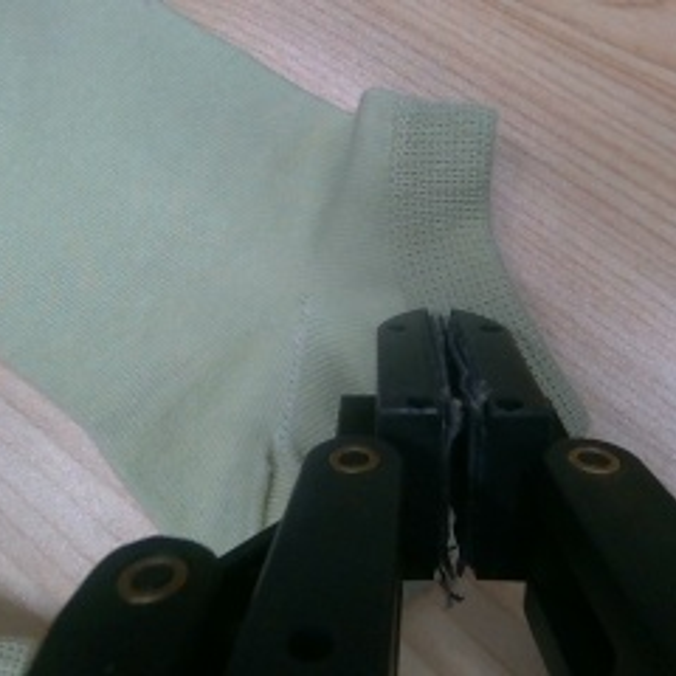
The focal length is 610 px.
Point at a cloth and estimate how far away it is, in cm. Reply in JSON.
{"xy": [167, 229], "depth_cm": 12.1}
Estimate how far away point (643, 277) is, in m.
0.12
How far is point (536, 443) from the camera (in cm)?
7.4
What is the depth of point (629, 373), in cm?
11.4
